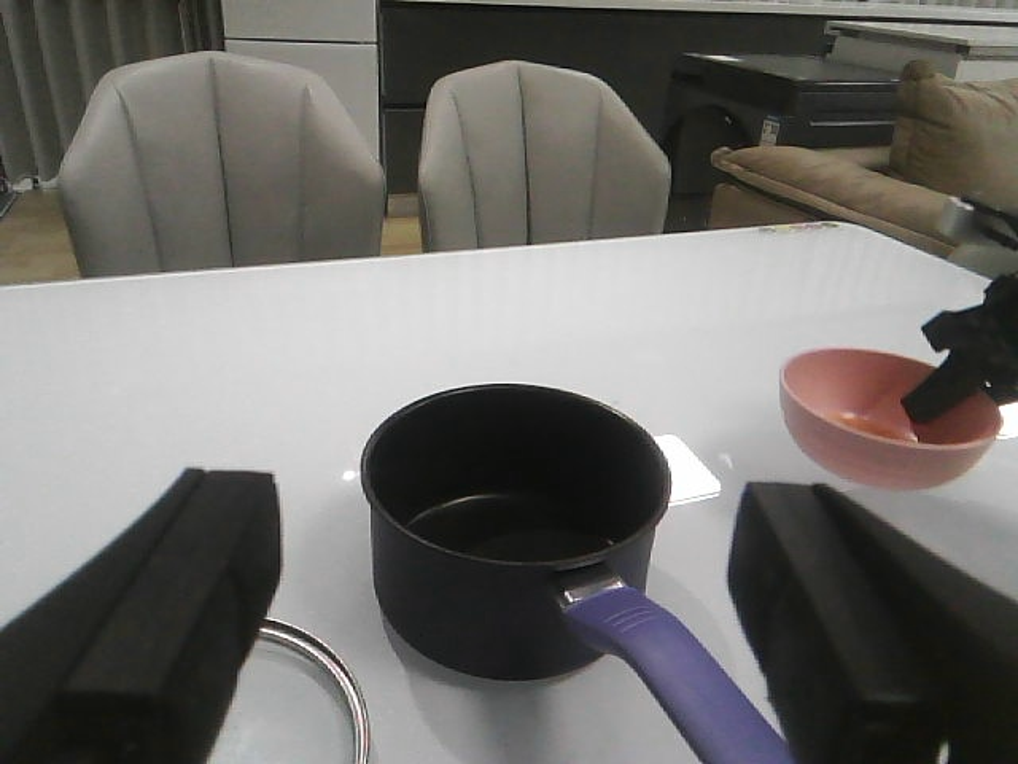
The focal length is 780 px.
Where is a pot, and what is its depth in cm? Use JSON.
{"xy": [517, 497], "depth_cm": 52.2}
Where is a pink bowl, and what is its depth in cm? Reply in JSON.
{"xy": [856, 446], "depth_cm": 46.2}
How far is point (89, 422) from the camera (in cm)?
59.6
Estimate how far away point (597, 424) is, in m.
0.475
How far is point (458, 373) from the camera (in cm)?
69.6
